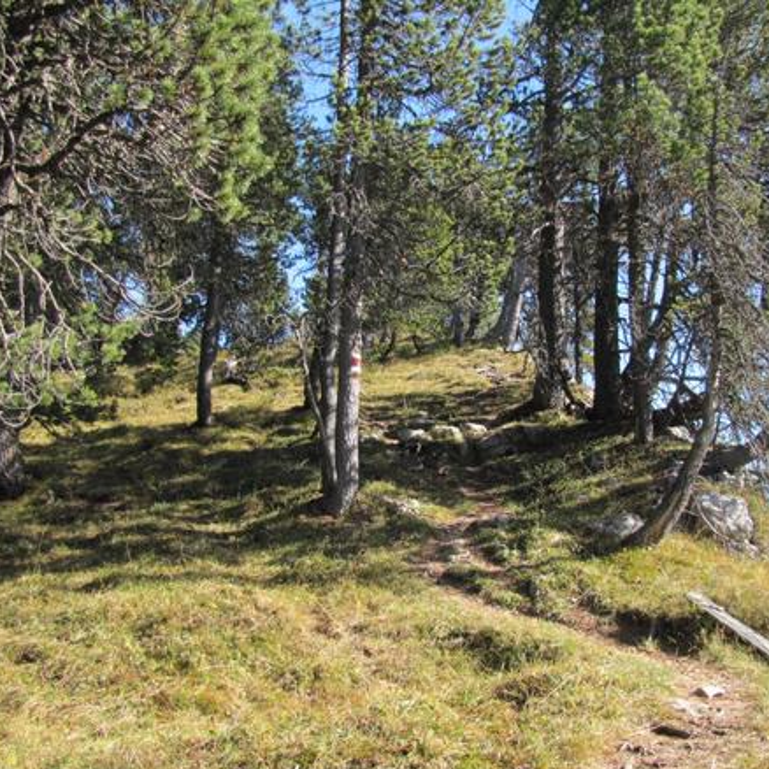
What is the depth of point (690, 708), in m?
7.379
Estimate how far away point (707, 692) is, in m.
8.031
